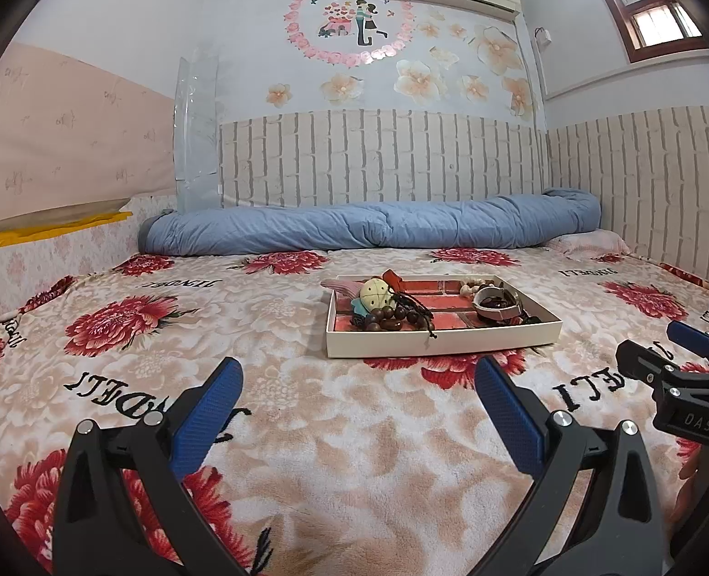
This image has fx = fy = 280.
The camera is separated from the bed @ (129, 355) by 12 in.
The cream round charm @ (378, 292) lies at roughly 17 in from the camera.
The range from the camera to the rolled blue quilt @ (371, 227) is 37 in.
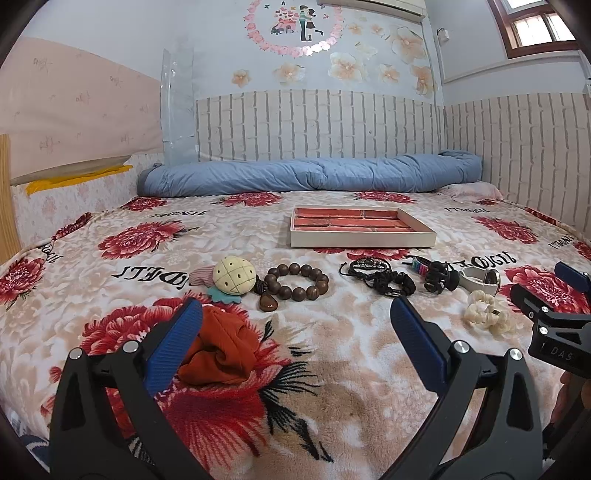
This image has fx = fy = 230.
The camera is separated from the cream ball ornament @ (235, 276) by 12 in.
The orange scrunchie @ (218, 349) lies at roughly 6 in from the camera.
The range from the camera to the floral blanket @ (332, 369) is 7 in.
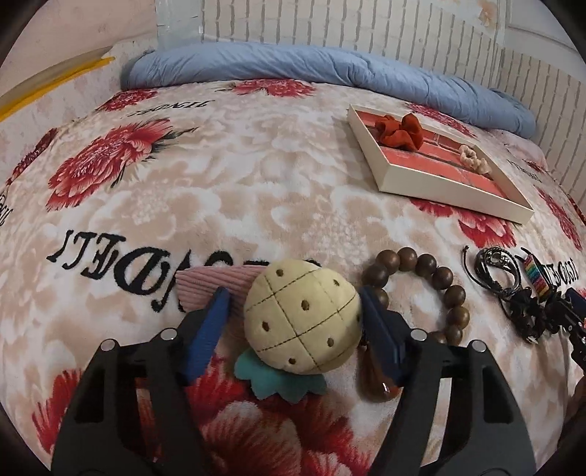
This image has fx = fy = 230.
The camera is separated from pixel (284, 130) by 12 in.
The floral fleece blanket @ (219, 190) lies at roughly 8 in from the camera.
The range from the camera to the round cream plush pineapple charm @ (302, 316) is 4 in.
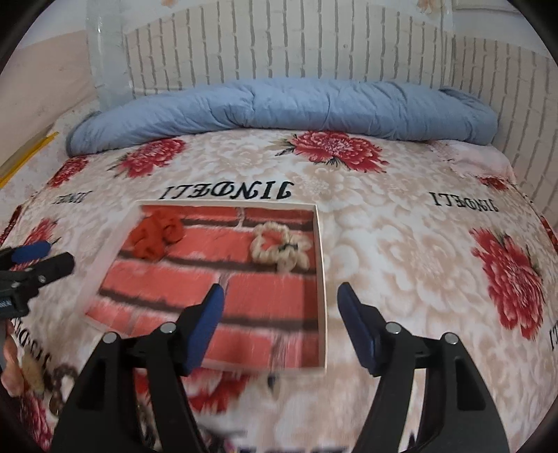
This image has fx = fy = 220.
The camera is separated from the floral blanket @ (401, 244) by 12 in.
The orange scrunchie @ (157, 233) lies at roughly 11 in from the camera.
The range from the camera to the shallow white-rimmed box @ (321, 279) is 9 in.
